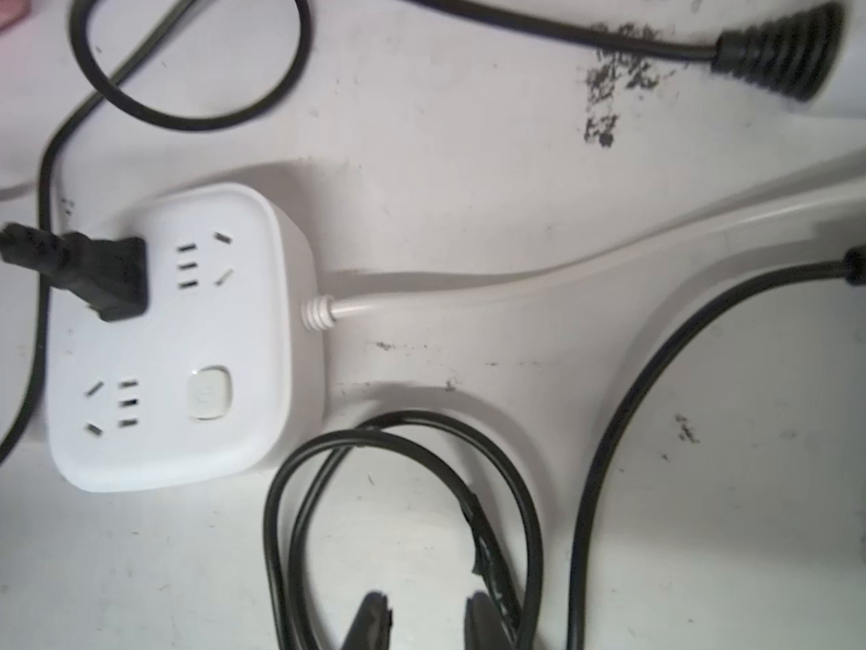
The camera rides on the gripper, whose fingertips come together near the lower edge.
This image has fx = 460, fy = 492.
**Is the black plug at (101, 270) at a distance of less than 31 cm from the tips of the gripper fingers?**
yes

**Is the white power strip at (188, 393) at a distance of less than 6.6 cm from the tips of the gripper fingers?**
no

